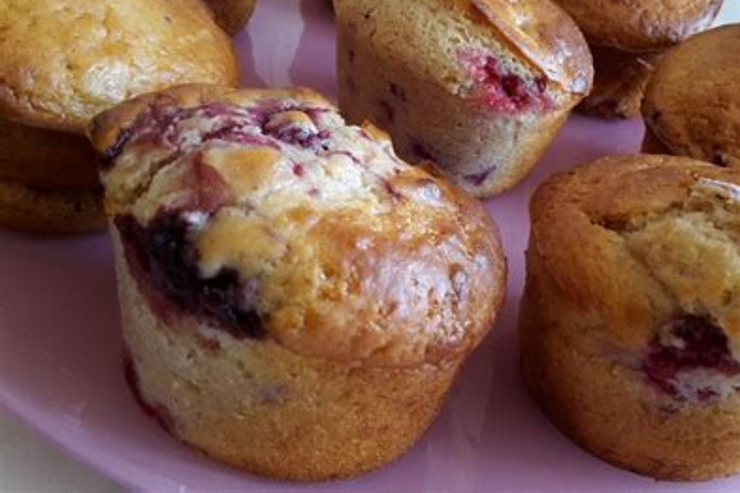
**Question:** What gripper opening do I need for the muffin at (x=289, y=279)?
**Answer:** 7.8cm

**Question:** How far does the muffin at (x=289, y=279) lie from the point of view of this shot?
**Answer:** 26.8cm

